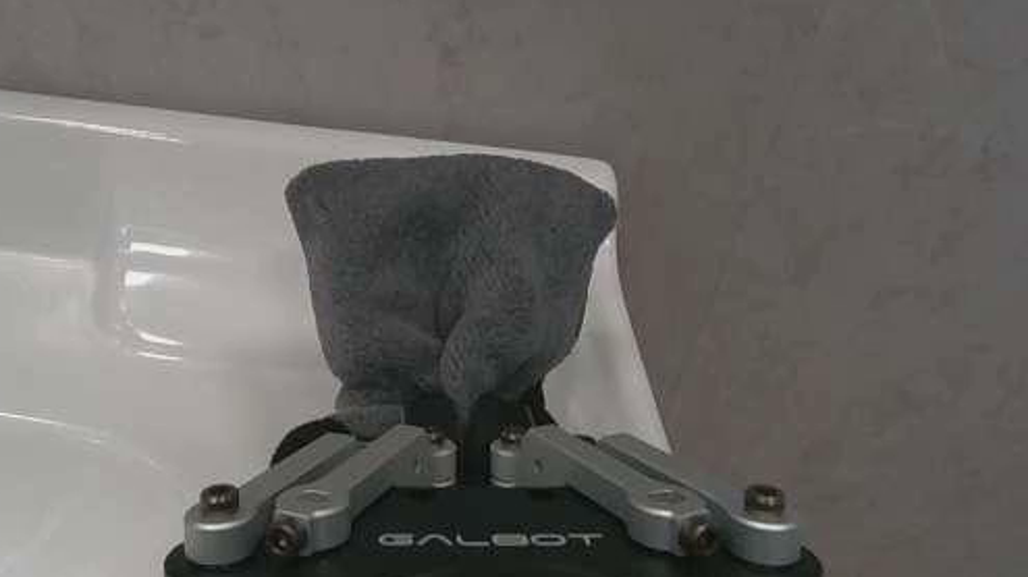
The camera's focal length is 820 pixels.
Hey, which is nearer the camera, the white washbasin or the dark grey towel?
That would be the dark grey towel.
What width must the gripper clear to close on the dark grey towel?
About 7.8 cm across.
